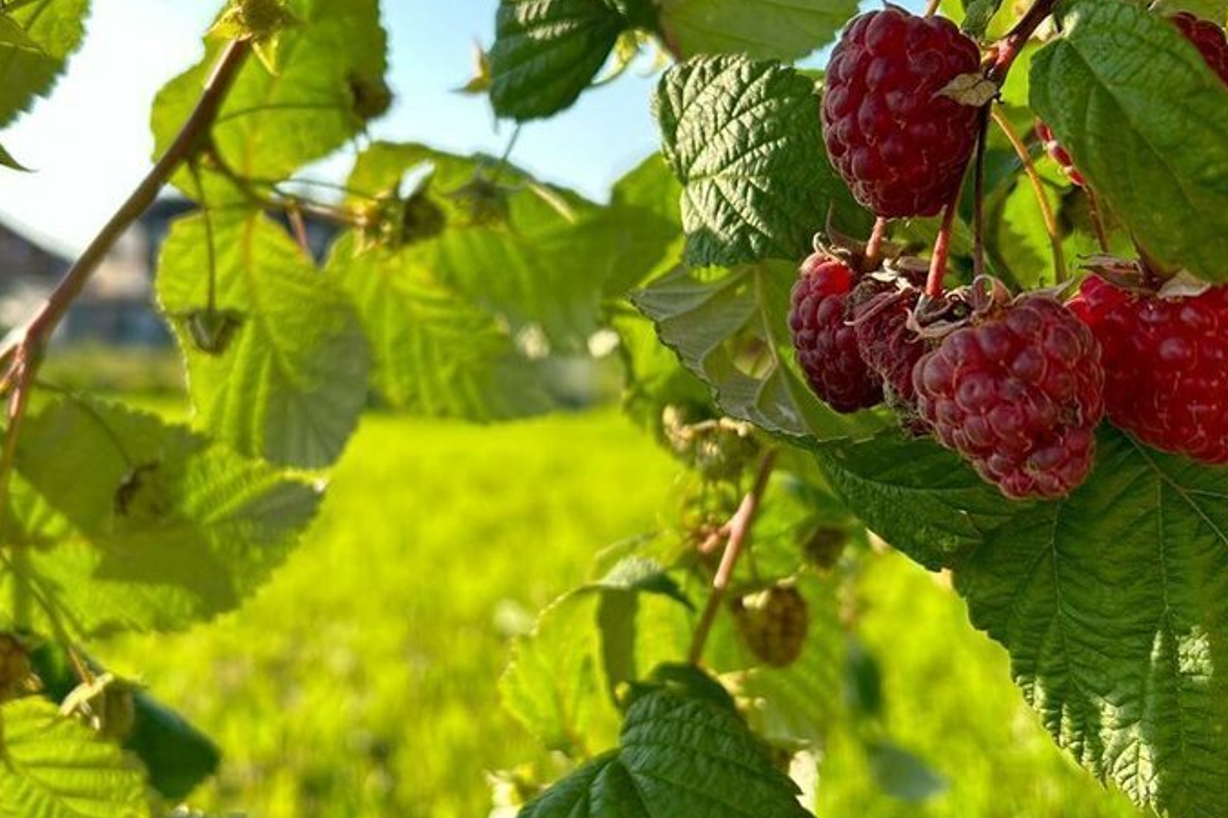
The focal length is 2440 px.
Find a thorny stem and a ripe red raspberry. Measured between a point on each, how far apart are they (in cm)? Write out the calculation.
Thorny stem: at (731, 553), depth ≈ 32.7 cm
Ripe red raspberry: at (1192, 364), depth ≈ 23.6 cm
Offset in the image plane ≈ 4.1 cm
Depth offset = 32.7 - 23.6 = 9.1 cm
Total distance = sqrt(offset in the image plane^2 + depth offset^2) = sqrt(4.1^2 + 9.1^2) = 10.0 cm
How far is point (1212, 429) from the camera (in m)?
0.239
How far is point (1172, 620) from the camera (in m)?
0.257
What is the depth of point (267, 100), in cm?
36.7
